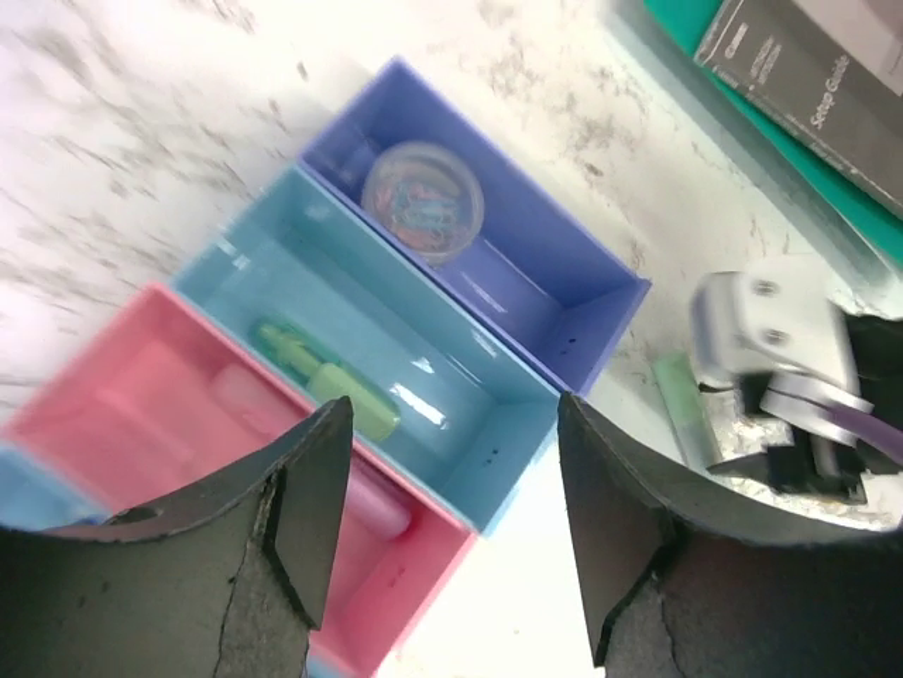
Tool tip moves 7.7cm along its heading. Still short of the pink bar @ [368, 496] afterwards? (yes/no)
no
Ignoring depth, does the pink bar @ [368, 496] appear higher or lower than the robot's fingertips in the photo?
lower
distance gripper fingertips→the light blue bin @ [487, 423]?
17.2cm
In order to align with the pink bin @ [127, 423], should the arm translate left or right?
left
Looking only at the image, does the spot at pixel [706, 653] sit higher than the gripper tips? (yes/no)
no
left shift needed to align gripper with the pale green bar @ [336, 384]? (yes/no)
yes
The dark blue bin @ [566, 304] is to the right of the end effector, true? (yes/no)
yes
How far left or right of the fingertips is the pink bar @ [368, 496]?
4.3cm to the left
